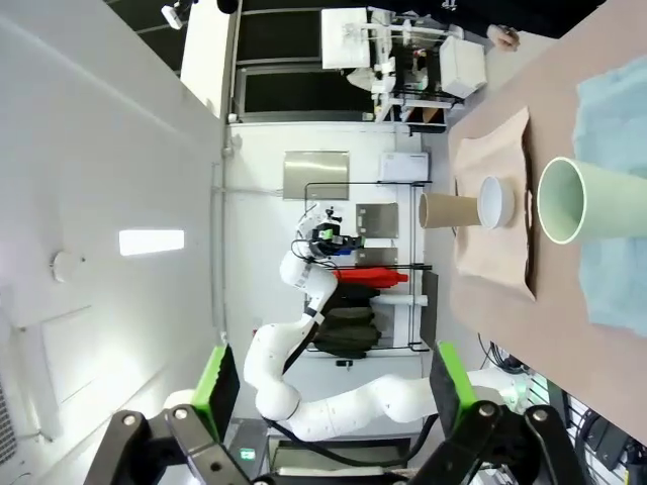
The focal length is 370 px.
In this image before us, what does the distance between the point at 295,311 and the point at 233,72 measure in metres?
3.38

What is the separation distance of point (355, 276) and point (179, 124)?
111.11 inches

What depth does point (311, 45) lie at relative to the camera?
451.5 cm

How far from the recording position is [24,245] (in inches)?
55.22

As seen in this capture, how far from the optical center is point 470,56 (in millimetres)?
2448

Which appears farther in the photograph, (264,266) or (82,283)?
(264,266)

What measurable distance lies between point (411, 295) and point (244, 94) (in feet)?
11.84

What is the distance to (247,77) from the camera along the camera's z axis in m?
4.69

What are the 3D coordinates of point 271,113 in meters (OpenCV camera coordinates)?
(-0.778, -1.876, 4.753)

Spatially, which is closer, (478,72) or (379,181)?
(478,72)

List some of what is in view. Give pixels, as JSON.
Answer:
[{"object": "green tumbler", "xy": [585, 200]}]

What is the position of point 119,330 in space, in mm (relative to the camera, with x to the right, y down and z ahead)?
(-1501, 577, 2311)

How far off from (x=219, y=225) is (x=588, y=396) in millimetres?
4623

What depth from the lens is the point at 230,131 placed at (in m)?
4.81

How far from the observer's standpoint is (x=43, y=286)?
1.55 m

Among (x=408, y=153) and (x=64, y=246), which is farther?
(x=408, y=153)

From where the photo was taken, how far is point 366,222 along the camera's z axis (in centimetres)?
492.2

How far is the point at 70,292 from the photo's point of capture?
5.851ft
